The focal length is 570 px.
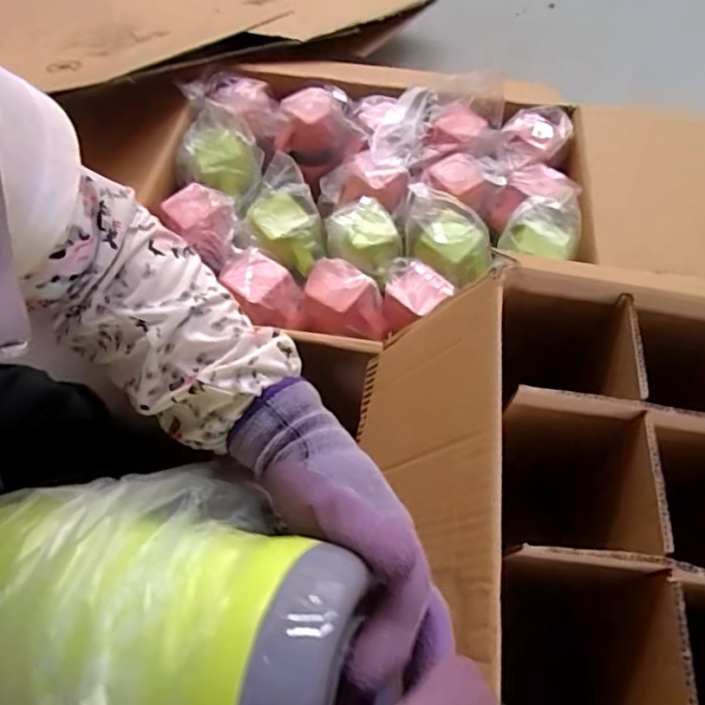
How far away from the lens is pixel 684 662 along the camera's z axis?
0.336 m

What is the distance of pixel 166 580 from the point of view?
0.804ft

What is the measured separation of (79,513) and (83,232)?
14.4 centimetres

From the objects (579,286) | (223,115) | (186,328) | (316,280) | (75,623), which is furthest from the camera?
(223,115)

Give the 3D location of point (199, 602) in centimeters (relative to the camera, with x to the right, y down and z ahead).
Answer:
(-6.0, 9.6, 23.6)

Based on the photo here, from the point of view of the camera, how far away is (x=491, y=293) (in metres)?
0.450

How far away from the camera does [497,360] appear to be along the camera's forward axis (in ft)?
1.367

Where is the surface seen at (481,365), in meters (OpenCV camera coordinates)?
(0.098, 0.008, 0.430)

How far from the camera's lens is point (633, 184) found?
1030 millimetres

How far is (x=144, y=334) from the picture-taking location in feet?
1.102

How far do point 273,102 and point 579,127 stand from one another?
18.40 inches

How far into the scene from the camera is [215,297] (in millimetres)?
354

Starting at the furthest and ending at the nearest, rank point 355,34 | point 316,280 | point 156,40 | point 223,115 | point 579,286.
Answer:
point 355,34 > point 156,40 > point 223,115 > point 316,280 > point 579,286

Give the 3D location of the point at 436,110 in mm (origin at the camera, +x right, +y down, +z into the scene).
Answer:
(122, -351, 779)

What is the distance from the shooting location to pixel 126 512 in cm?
26.7

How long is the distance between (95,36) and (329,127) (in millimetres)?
463

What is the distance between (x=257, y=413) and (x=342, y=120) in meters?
0.555

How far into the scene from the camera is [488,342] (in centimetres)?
43.0

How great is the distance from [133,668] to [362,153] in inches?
26.07

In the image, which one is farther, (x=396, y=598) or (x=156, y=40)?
(x=156, y=40)

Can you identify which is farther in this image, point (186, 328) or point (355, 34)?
point (355, 34)

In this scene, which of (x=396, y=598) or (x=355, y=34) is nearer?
(x=396, y=598)

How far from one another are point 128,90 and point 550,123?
0.617m
